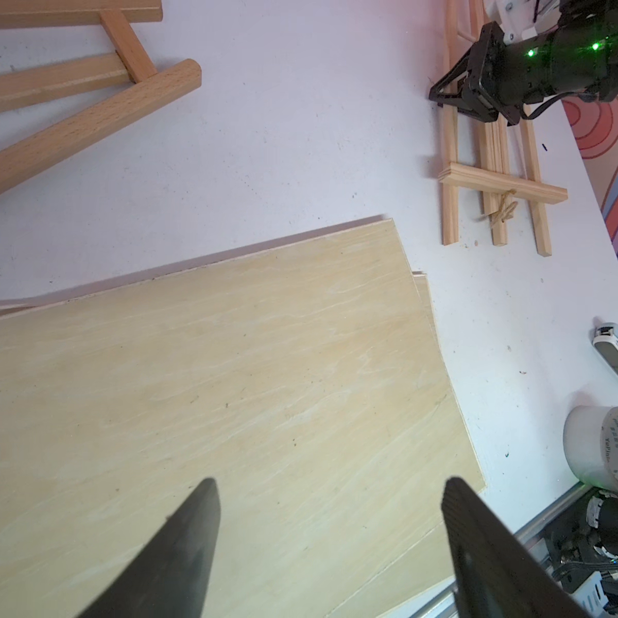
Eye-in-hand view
- end effector lateral offset to the large pale wooden board @ (29, 432) (metres): 0.209 to the left
- the large pale wooden board @ (29, 432) along-axis offset from fingertips (metres): 0.113
